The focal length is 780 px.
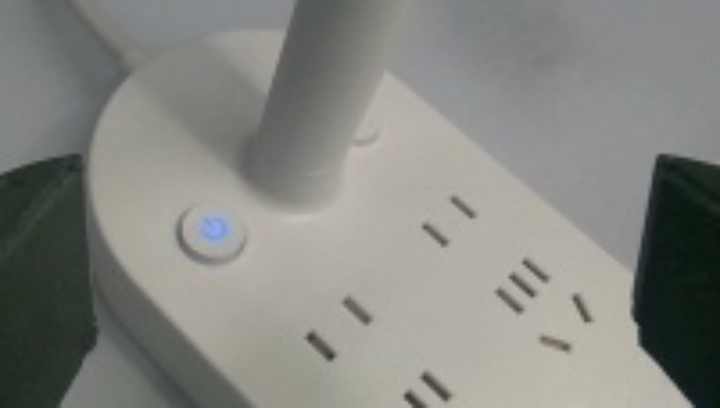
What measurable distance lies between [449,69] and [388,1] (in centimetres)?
14.1

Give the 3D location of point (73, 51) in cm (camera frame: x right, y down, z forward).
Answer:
(-9.0, -4.8, 23.5)

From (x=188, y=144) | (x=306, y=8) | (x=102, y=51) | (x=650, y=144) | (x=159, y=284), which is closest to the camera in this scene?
(x=306, y=8)

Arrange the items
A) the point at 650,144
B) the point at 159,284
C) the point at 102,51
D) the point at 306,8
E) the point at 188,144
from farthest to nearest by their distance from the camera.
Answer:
1. the point at 650,144
2. the point at 102,51
3. the point at 188,144
4. the point at 159,284
5. the point at 306,8

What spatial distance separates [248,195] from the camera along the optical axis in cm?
18.9

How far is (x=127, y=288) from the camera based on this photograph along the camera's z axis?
0.176 m

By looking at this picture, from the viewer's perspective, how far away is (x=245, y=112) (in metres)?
0.202

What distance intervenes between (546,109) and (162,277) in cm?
16.1

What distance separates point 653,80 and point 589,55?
0.026 metres

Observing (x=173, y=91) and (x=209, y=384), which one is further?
(x=173, y=91)

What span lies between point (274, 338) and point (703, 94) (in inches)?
8.41

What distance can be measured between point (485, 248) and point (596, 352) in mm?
35

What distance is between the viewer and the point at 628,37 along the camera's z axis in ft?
1.025

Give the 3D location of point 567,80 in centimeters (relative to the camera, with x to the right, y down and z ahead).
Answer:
(7.5, -4.6, 28.9)

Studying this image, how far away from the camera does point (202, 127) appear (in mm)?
196

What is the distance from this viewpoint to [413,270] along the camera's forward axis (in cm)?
19.2

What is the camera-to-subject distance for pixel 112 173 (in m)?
0.183

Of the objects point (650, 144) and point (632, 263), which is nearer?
point (632, 263)

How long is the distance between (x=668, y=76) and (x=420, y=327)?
0.179 meters

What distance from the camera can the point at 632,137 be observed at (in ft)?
0.928

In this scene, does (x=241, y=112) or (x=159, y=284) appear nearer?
(x=159, y=284)

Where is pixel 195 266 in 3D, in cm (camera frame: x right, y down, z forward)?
(-3.8, 1.4, 17.6)

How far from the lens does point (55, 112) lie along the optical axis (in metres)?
0.222
